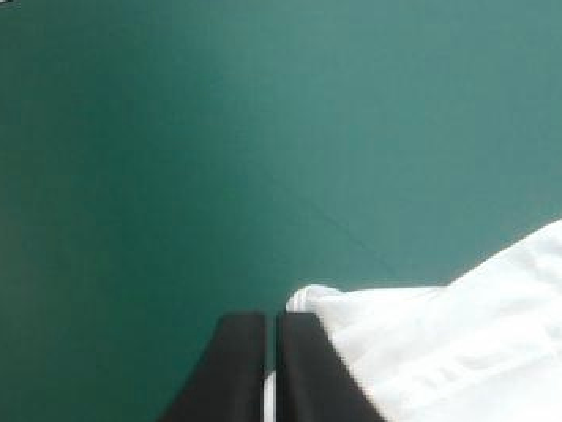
Along the viewing direction, how far away is pixel 518,52? I need it in cm. Leave out the unit.
52.3
dist pixel 395,253 to pixel 311,141? I need it in cm. Leave out the unit.
9.5
Find the distance between pixel 351,84 and pixel 466,138. I need it in cm. Leave out the unit.
8.6
Tell me the distance from the viewpoint to pixel 474,264. I need it in cm. Leave out the unit.
46.7
I'd like the distance from the camera to pixel 408,299. I need it in cm. Leave out the unit.
45.9
